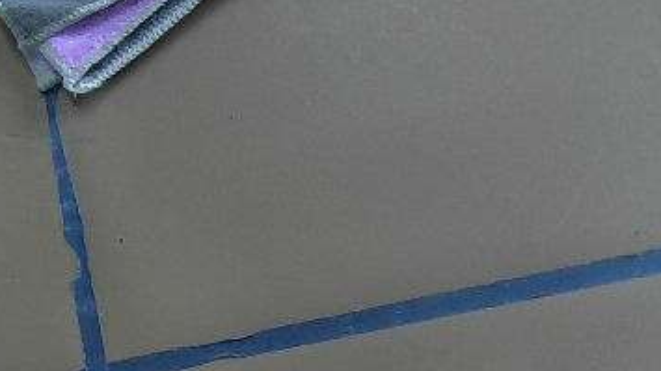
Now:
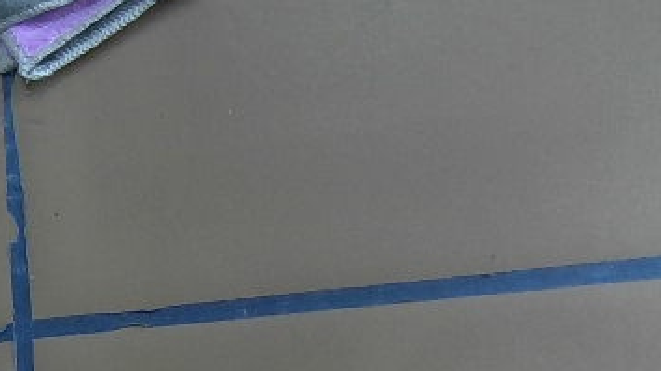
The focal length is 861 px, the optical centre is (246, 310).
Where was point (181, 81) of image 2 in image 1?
[248, 75]
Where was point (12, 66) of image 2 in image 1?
[55, 81]
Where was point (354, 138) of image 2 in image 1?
[456, 117]
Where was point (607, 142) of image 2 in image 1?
out of view
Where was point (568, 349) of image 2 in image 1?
out of view
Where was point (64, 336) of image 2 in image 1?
out of view
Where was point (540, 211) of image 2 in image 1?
out of view
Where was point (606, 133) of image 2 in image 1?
out of view
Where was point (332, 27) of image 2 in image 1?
out of view
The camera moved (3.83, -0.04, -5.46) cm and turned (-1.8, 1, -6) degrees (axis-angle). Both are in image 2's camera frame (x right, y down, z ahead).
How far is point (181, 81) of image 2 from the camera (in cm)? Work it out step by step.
In image 1: (248, 75)
Lens distortion: small
Corrected for the turn = (248, 75) rotated by (1.8, -1, 6) degrees = (259, 46)
Shift in x = 259 - 181 = 78 px
Pixels from centre = 259 - 246 = 13 px
Depth = (focal length * move right - pixels from centre * move ahead) / shift = (861 * 3.83 - 13 * (-5.46)) / 78 = (3297.63 - (-70.98)) / 78 = 3368.61 / 78 = 43.2 cm
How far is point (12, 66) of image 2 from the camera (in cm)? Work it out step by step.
In image 1: (55, 81)
Lens distortion: small
Corrected for the turn = (55, 81) rotated by (1.8, -1, 6) degrees = (64, 31)
Shift in x = 64 - 12 = 52 px
Pixels from centre = 64 - 246 = -182 px
Depth = (focal length * move right - pixels from centre * move ahead) / shift = (861 * 3.83 - (-182) * (-5.46)) / 52 = (3297.63 - 993.72) / 52 = 2303.91 / 52 = 44.3 cm
